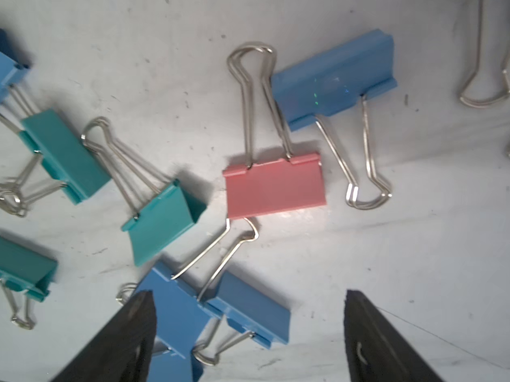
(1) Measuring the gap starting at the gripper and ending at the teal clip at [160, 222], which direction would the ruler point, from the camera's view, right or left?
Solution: left
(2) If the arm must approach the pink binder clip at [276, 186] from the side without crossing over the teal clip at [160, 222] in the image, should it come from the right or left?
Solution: right
